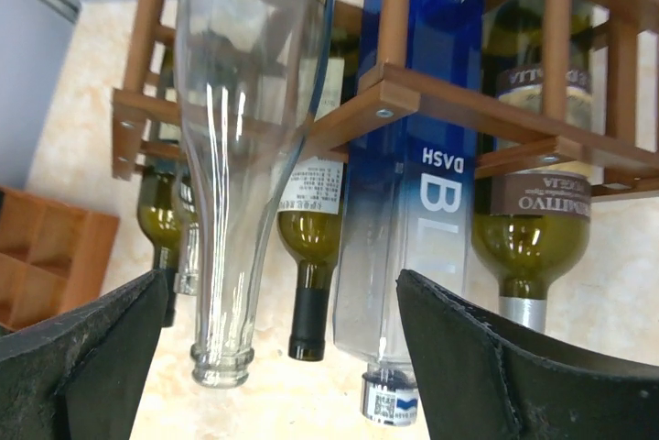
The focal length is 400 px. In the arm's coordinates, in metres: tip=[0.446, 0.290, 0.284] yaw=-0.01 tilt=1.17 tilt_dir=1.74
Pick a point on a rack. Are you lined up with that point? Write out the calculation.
Rack: at (401, 92)
Where the gripper would land if lowered straight down: (350, 297)
Offset right in the picture ≈ 0.047 m
Offset up in the picture ≈ 0.079 m
Picture right, in the arm's axes = (cos(yaw), sin(yaw)) = (cos(-0.01), sin(-0.01)) = (1.000, -0.010)
Picture up, in the arm's axes = (-sin(yaw), cos(yaw)) = (0.010, 1.000)
Move = offset right × picture right + offset up × picture up = 0.047 × (1.000, -0.010) + 0.079 × (0.010, 1.000) = (0.048, 0.079) m
Goal = tip + move = (0.446, 0.290) + (0.048, 0.079) = (0.494, 0.369) m
Distance to move = √(0.048² + 0.079²) = 0.092 m
Lined up (within 0.02 m)? 0.092 ≥ 0.02, so no
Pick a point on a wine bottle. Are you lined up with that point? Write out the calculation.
Wine bottle: at (533, 203)
Where the gripper would land if lowered straight down: (350, 297)
Offset right in the picture ≈ 0.111 m
Offset up in the picture ≈ 0.057 m
Picture right, in the arm's axes = (cos(yaw), sin(yaw)) = (cos(-0.01), sin(-0.01)) = (1.000, -0.010)
Picture up, in the arm's axes = (-sin(yaw), cos(yaw)) = (0.010, 1.000)
Move = offset right × picture right + offset up × picture up = 0.111 × (1.000, -0.010) + 0.057 × (0.010, 1.000) = (0.112, 0.056) m
Goal = tip + move = (0.446, 0.290) + (0.112, 0.056) = (0.558, 0.346) m
Distance to move = √(0.112² + 0.056²) = 0.125 m
Lined up (within 0.02 m)? 0.125 ≥ 0.02, so no
